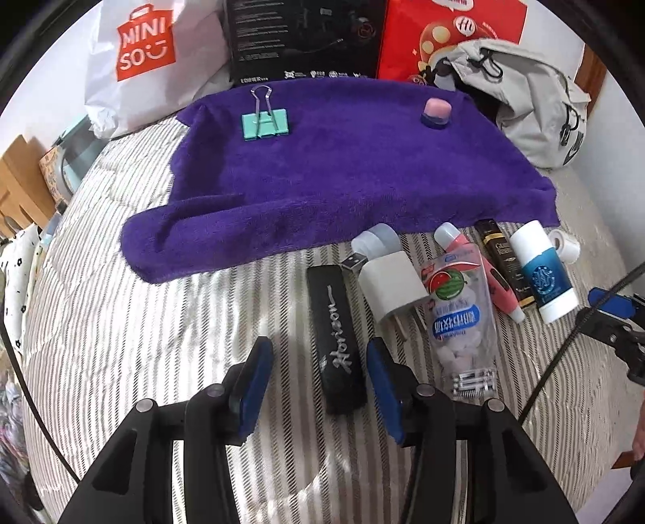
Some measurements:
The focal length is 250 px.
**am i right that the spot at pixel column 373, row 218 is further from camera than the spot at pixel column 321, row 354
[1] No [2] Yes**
[2] Yes

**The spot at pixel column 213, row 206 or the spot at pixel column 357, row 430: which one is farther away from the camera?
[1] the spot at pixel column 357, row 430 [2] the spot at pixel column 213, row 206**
[2] the spot at pixel column 213, row 206

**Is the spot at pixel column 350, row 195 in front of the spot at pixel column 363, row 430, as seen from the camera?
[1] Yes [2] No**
[2] No

